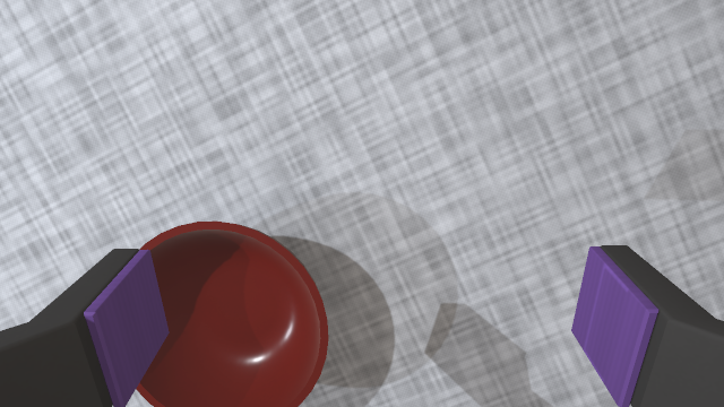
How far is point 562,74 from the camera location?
0.175 m

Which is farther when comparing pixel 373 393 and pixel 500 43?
pixel 373 393

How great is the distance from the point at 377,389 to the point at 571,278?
0.095m

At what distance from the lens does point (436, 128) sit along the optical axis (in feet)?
0.597

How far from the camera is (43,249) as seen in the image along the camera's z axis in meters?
0.202

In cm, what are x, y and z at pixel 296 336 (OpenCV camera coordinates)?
(-2.7, 5.5, 19.0)

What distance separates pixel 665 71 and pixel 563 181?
0.178ft

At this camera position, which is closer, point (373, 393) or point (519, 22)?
point (519, 22)

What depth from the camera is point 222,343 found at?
7.80 inches

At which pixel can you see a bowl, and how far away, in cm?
(233, 320), 19.6 cm

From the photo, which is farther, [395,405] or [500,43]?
[395,405]

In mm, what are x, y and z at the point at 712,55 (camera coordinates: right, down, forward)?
(131, -55, 171)

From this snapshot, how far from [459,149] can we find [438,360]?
9.0 centimetres

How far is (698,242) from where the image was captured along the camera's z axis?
181mm

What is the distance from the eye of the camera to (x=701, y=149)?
176mm

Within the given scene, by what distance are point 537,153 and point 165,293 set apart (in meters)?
0.161

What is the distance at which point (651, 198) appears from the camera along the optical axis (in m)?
0.180

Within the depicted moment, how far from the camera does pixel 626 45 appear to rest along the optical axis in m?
0.172
